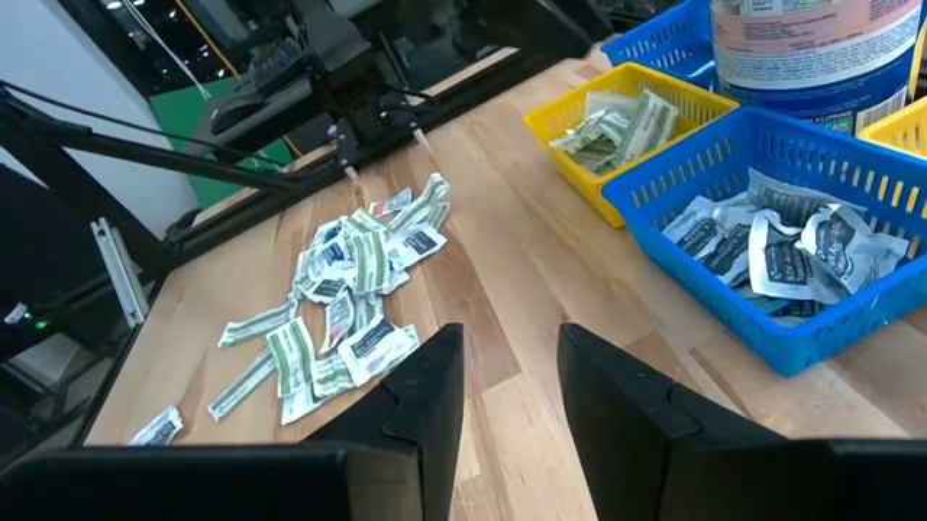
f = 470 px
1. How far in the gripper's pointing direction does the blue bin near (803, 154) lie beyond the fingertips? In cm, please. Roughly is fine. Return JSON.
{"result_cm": 18}
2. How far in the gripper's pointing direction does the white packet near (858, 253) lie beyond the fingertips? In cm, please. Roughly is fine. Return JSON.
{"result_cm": 12}
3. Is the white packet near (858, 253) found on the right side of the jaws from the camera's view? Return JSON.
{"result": true}
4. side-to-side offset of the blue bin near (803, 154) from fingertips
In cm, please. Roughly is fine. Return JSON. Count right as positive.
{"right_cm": 18}
